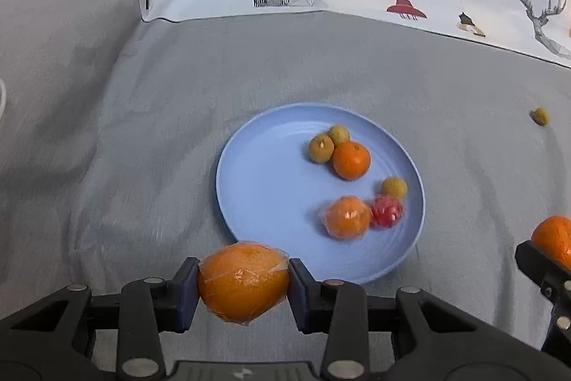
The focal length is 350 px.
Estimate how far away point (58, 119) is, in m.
0.28
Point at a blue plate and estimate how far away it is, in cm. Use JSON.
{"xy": [255, 192], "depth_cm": 33.2}
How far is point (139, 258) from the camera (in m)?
0.30
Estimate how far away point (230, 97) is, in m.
0.41
